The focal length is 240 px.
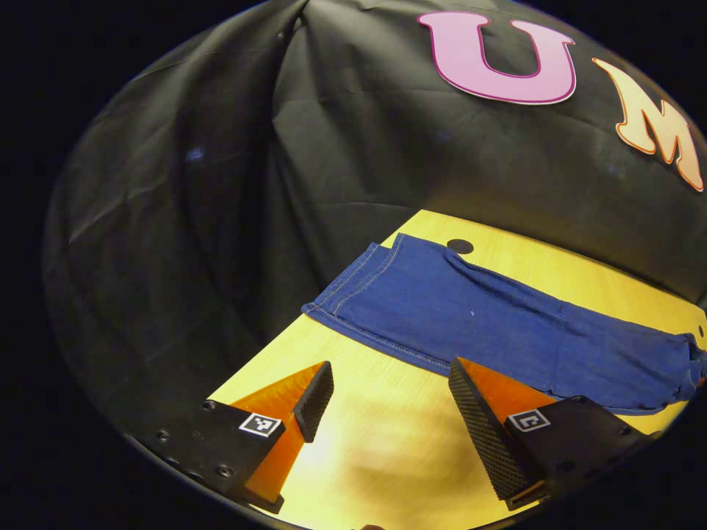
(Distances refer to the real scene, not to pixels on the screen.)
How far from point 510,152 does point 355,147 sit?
0.27 meters

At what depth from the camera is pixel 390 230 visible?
438 mm

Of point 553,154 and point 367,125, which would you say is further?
point 367,125

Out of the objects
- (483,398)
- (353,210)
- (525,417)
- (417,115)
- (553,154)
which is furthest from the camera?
(353,210)

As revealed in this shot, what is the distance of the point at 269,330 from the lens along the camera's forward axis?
1.878ft

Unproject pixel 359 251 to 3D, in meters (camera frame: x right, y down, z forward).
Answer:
(0.011, -0.033, 0.500)

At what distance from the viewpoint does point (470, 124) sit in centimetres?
26.4

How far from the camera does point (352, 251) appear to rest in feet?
1.67

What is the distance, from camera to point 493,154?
273 millimetres

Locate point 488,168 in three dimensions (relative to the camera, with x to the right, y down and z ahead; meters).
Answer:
(0.199, -0.171, 0.287)

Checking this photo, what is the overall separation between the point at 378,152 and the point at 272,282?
0.41 meters

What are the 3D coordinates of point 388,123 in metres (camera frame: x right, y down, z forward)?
(0.048, -0.269, 0.324)

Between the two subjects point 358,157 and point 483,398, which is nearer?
point 483,398

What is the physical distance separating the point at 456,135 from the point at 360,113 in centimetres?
17.4

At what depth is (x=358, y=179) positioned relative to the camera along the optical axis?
0.41 m

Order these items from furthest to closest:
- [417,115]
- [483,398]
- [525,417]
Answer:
[417,115], [483,398], [525,417]

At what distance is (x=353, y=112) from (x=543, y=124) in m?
0.32

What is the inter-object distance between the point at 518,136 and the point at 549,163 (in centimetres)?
6.4

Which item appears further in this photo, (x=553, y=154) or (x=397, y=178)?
(x=397, y=178)

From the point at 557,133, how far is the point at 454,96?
168mm

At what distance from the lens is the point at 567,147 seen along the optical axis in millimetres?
183

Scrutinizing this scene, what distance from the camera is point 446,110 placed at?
0.882ft

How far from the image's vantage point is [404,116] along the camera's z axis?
306mm
